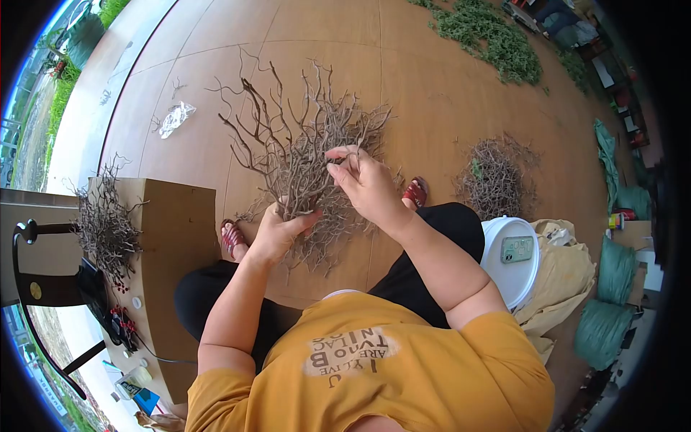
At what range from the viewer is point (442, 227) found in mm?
390

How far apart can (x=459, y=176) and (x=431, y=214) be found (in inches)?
21.98

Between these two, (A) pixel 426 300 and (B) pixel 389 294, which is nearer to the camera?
(A) pixel 426 300

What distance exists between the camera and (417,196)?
77.5cm

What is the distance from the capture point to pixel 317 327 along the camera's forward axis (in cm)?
35.7

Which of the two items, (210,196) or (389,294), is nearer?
(389,294)

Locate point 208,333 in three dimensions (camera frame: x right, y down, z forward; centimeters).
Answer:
(-21.2, 20.6, 29.9)

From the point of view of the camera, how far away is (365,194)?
0.29 m

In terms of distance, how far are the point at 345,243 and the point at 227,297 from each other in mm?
541

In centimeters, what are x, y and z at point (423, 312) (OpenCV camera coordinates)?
(18.1, 19.2, 37.7)

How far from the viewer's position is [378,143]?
825mm

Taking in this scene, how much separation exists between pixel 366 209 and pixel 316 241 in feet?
1.78

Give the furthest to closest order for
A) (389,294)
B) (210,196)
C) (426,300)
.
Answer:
(210,196) → (389,294) → (426,300)

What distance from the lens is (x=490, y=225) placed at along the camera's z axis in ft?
1.80

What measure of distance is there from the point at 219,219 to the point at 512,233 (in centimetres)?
104.6

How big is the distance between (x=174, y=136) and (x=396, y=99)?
40.51 inches

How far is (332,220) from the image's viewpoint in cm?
79.9

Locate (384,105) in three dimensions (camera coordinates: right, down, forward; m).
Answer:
(0.222, -0.454, 0.820)

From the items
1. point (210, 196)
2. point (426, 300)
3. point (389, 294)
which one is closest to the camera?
point (426, 300)

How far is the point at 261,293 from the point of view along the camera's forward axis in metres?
0.35

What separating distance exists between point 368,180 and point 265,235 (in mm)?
173

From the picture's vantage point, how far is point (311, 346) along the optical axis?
0.27m
